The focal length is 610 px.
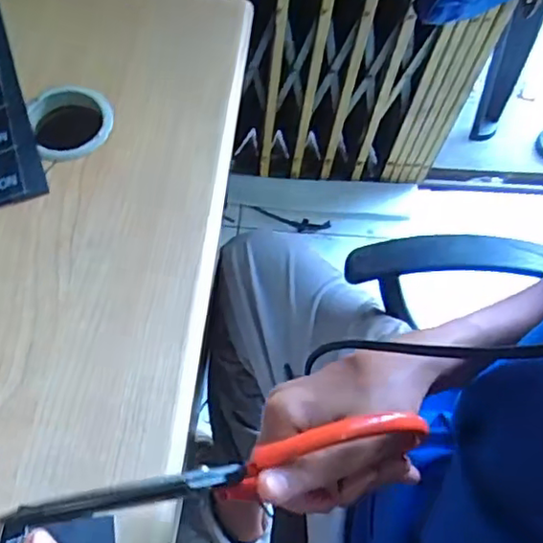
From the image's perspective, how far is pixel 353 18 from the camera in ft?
3.094

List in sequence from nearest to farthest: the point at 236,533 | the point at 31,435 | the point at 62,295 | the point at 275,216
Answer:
the point at 31,435, the point at 62,295, the point at 236,533, the point at 275,216

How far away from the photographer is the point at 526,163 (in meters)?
1.436

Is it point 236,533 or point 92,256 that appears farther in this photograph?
point 236,533

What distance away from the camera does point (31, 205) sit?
401mm

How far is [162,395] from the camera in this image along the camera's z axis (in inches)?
14.25

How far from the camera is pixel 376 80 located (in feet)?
3.490

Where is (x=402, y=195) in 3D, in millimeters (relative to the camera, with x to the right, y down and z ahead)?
(266, -158, 1292)

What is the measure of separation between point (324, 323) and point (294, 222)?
1.932ft

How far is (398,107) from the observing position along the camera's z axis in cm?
112.3

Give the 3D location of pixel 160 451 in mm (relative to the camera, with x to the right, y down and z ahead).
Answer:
(-63, 100, 343)

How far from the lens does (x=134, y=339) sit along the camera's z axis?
37.5 centimetres

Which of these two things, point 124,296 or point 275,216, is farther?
point 275,216

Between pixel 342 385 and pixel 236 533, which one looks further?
pixel 236 533

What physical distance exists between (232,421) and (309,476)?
0.579 metres

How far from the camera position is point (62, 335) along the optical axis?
370 millimetres

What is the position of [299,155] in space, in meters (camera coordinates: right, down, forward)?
(0.053, -0.236, 1.243)

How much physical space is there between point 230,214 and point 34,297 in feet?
2.863

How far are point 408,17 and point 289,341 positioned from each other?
21.27 inches

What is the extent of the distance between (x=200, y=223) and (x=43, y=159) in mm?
122

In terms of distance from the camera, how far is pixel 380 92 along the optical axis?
109.4 cm

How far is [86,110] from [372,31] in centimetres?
63.6

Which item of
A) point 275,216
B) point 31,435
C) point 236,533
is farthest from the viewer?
point 275,216
